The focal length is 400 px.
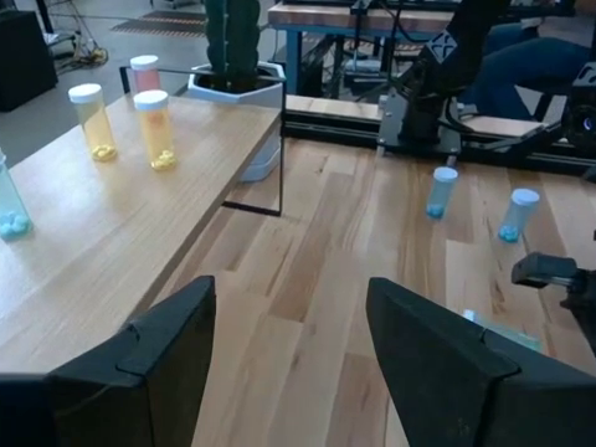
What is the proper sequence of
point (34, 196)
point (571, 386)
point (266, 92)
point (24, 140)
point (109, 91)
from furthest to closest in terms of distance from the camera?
point (109, 91) → point (24, 140) → point (266, 92) → point (34, 196) → point (571, 386)

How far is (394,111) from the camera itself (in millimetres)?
723

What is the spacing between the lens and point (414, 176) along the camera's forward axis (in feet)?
2.010

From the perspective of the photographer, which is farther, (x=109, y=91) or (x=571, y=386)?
(x=109, y=91)

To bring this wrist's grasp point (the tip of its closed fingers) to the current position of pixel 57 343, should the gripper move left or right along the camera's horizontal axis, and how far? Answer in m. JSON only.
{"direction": "left", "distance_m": 0.127}

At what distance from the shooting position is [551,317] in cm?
41.6

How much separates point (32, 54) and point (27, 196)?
3300 millimetres

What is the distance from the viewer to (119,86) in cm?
305.4

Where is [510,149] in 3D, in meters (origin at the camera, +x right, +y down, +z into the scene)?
(0.317, -0.110, 0.629)

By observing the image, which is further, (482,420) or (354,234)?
(354,234)

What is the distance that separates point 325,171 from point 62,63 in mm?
3753

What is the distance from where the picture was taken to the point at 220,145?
0.373 meters

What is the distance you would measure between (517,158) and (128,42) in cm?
428.1

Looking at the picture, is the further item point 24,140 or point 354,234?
point 24,140

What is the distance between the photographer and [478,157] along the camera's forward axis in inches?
25.32

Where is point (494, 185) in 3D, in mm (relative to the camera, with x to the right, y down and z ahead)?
(280, -54, 599)

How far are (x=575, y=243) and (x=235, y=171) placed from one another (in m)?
0.423

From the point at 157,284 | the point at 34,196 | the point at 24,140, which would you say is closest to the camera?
the point at 157,284

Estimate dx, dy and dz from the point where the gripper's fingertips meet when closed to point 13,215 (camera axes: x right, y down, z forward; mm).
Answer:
(-196, -26, 149)

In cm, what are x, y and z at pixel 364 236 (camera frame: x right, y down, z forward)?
(8.0, 1.6, 50.3)

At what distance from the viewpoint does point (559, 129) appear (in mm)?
591

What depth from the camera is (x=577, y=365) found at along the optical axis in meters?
0.374

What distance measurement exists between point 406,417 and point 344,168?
0.557 metres

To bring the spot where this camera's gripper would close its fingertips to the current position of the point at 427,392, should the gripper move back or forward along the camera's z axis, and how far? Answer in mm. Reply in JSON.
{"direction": "back", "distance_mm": 31}

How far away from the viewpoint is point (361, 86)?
272.5 cm

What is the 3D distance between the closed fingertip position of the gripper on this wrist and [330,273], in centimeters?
34.5

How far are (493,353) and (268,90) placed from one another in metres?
0.482
